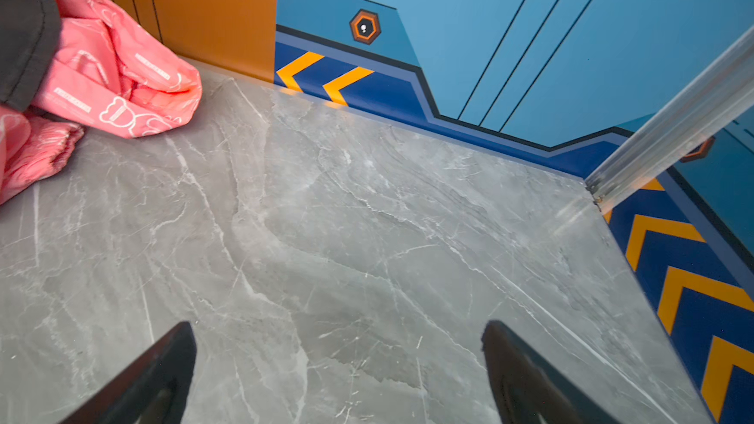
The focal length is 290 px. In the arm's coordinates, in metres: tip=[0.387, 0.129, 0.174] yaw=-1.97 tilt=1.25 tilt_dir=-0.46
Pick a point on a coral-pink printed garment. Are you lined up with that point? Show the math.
Coral-pink printed garment: at (120, 85)
Going straight down, the gripper lands at: (295, 412)
Error right in the image ≈ -0.246 m
Error up in the image ≈ 0.290 m
Image right, in the arm's axes = (cos(yaw), sin(yaw)) = (cos(-1.97), sin(-1.97)) = (-0.389, -0.921)
Image up, in the arm's axes = (-sin(yaw), cos(yaw)) = (0.921, -0.389)
Move = error right * image right + error up * image up = -0.246 * (-0.389, -0.921) + 0.290 * (0.921, -0.389) = (0.363, 0.114) m
New position = tip + move = (0.387, 0.129) + (0.363, 0.114) = (0.750, 0.243) m
Length of the move = sqrt(0.363^2 + 0.114^2) = 0.380 m
Lined up (within 0.02 m)? 0.380 >= 0.02, so no
